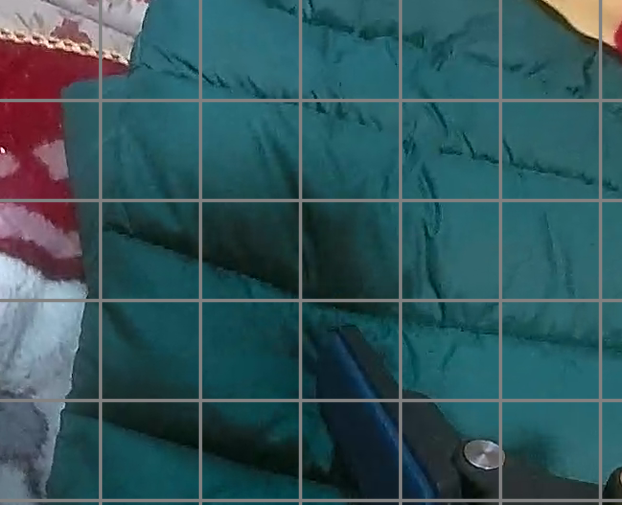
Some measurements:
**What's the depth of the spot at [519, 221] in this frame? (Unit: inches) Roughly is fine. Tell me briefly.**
Estimated at 5 in.

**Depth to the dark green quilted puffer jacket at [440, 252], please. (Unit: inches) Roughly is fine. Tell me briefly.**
5 in.

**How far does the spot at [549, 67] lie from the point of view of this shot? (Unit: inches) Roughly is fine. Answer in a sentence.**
Its depth is about 6 in.

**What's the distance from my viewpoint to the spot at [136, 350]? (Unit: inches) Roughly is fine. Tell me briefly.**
Depth: 5 in.

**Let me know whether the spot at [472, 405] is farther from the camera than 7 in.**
No.

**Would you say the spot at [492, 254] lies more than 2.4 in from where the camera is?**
Yes.

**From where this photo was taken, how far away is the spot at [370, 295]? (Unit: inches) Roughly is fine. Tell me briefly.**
Around 5 in.

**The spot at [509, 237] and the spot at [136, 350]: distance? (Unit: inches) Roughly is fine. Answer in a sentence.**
That's roughly 3 in.

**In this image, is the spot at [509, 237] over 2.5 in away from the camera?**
Yes.

